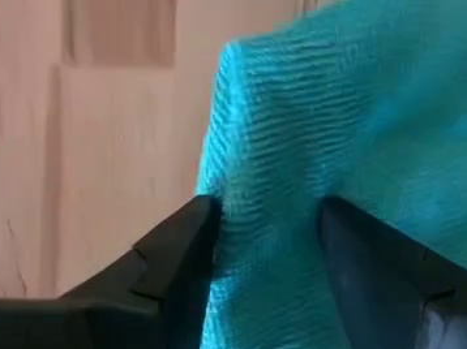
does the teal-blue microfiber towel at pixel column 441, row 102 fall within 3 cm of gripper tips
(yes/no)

No

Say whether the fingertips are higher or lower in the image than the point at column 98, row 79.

Lower

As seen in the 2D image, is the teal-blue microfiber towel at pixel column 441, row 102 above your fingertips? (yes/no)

Yes

